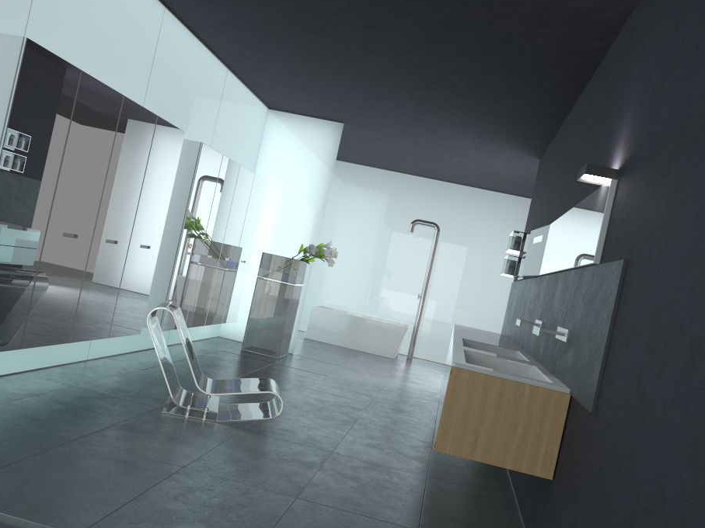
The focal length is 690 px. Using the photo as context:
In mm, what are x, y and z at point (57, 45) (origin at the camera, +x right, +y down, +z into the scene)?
(-2398, -1777, 5677)

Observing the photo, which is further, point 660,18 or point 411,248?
point 411,248

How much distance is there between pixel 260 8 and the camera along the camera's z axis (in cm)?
670

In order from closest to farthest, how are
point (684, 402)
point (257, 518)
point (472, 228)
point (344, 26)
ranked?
point (684, 402) → point (257, 518) → point (344, 26) → point (472, 228)

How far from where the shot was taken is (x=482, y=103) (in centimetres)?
820

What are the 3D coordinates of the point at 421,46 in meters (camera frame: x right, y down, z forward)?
(0.68, -2.12, 6.74)

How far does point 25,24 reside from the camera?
5262 millimetres

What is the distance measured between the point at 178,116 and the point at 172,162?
1059 millimetres

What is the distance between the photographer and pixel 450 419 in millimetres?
4221

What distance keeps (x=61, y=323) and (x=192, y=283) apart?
2.71 m

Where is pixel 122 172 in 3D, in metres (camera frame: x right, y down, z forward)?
(-2.09, -0.83, 6.32)

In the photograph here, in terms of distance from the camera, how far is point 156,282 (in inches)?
313

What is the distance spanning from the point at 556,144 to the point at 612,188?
4.45m

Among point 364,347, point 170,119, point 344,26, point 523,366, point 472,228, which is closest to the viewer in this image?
point 523,366

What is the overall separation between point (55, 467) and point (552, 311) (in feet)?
12.4

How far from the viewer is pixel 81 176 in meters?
5.69

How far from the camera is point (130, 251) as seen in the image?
6803 mm

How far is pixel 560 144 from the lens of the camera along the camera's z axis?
26.4 ft

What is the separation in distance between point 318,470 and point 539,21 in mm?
3925

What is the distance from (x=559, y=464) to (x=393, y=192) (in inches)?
432

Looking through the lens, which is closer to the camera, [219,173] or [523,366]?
[523,366]

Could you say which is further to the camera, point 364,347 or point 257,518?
point 364,347

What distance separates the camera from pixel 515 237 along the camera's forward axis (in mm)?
8938
